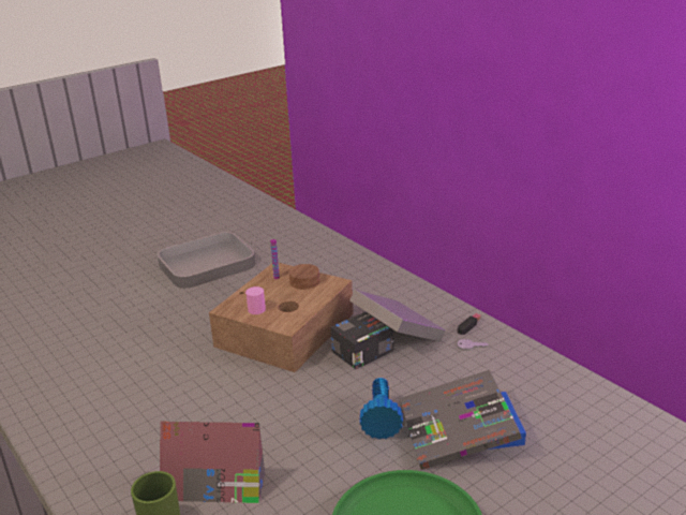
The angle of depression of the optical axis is 28 deg.
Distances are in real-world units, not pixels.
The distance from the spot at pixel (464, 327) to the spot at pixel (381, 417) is 23.7 centimetres.
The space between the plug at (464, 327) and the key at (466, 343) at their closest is 1.3 centimetres.
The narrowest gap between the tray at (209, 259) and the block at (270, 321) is 9.3 centimetres.
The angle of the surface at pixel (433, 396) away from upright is 76 deg.
